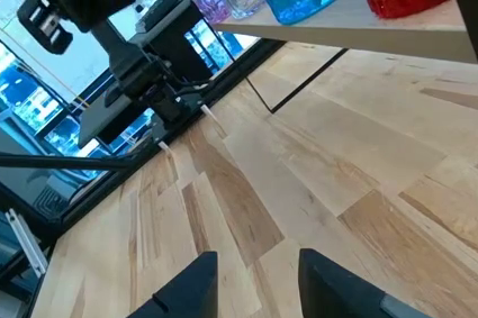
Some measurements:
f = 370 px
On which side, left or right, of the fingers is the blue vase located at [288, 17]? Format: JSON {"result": "right"}
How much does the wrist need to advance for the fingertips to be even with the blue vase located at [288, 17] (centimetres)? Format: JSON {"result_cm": 14.2}
